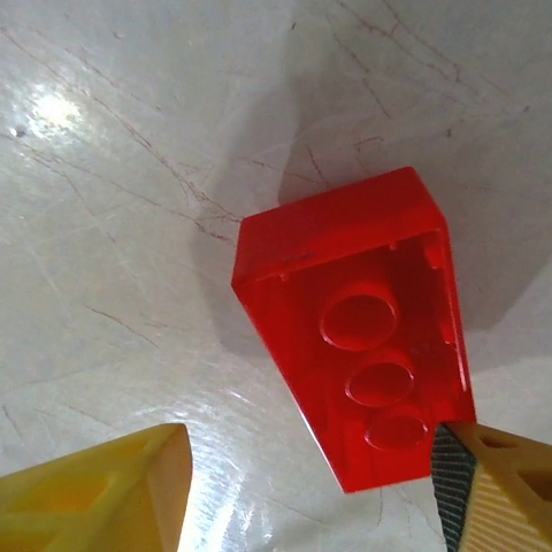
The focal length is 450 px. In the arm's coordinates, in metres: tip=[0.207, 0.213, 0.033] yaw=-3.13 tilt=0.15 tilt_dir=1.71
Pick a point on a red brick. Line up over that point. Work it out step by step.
Red brick: pixel (351, 334)
Spot straight below the gripper: (312, 447)
Gap right in the picture ≈ 0.006 m
Gap up in the picture ≈ 0.031 m
Picture right, in the arm's axes = (cos(yaw), sin(yaw)) = (cos(-3.13), sin(-3.13)) = (-1.000, -0.012)
Picture up, in the arm's axes = (-sin(yaw), cos(yaw)) = (0.012, -1.000)
Move = gap right × picture right + gap up × picture up = 0.006 × (-1.000, -0.012) + 0.031 × (0.012, -1.000) = (-0.006, -0.031) m
Goal = tip + move = (0.207, 0.213) + (-0.006, -0.031) = (0.201, 0.182) m
Length of the move = √((-0.006)² + (-0.031)²) = 0.032 m
Lined up already (within 0.02 m)? 0.032 ≥ 0.02, so no
